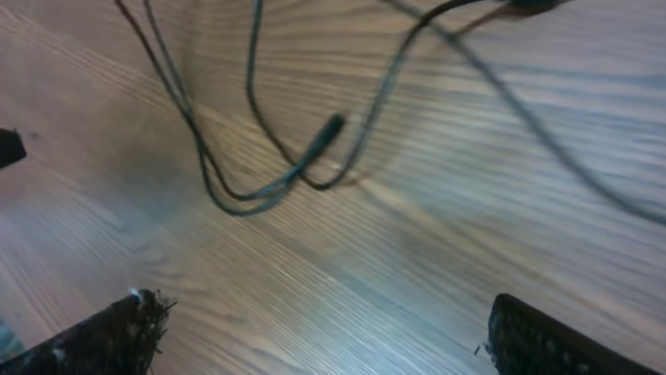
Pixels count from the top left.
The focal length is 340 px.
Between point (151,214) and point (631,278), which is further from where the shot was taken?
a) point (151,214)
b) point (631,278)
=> a
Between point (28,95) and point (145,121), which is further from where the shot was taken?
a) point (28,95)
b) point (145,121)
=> a
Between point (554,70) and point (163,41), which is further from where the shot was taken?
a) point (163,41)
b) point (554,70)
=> a
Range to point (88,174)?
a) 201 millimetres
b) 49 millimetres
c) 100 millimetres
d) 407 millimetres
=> d
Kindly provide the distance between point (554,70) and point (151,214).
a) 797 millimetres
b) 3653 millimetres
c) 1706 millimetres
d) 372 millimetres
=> d
